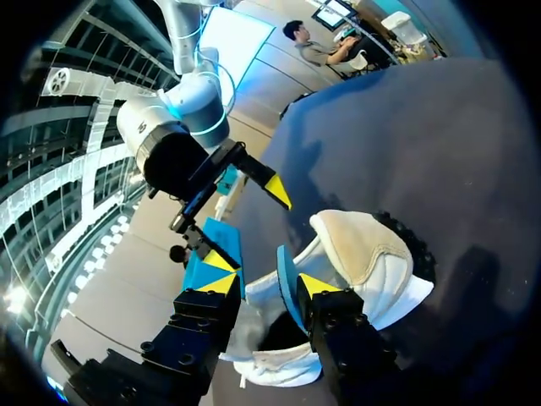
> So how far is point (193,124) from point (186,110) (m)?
0.039 meters
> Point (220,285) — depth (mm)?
99 millimeters
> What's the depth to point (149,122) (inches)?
7.7 inches
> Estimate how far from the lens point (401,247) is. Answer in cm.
9.0 centimeters
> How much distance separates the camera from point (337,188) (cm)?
28.2 centimeters
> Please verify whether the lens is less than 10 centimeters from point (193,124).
Nope
